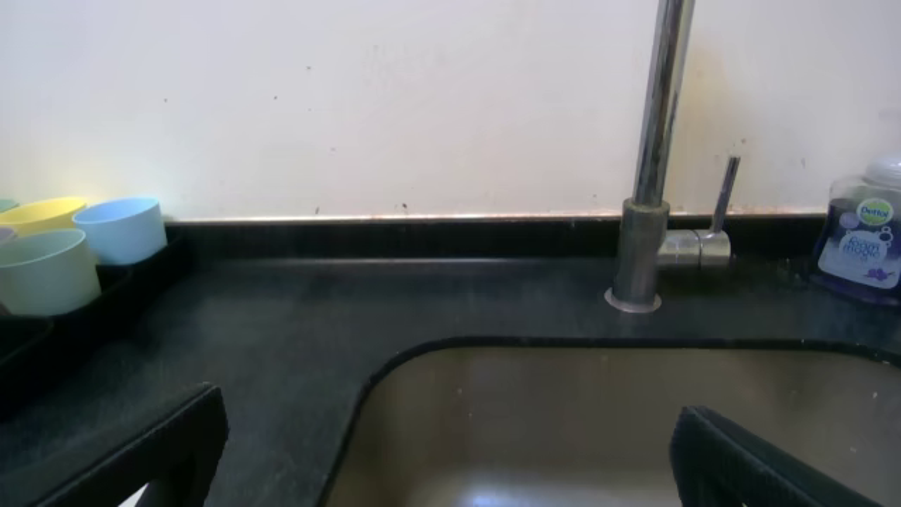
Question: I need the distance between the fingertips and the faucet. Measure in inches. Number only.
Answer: 14.0

